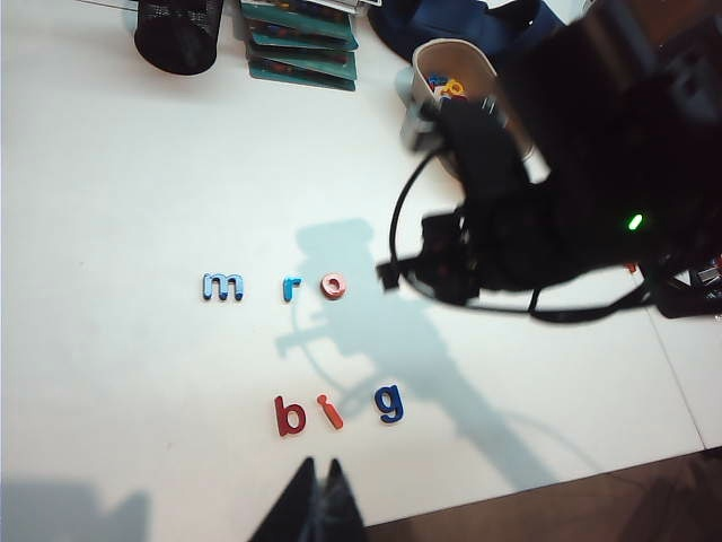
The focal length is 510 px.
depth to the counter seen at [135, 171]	47.9 cm
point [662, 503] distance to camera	139.1 cm
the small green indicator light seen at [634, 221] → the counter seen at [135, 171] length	42.7 cm
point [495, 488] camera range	46.8 cm
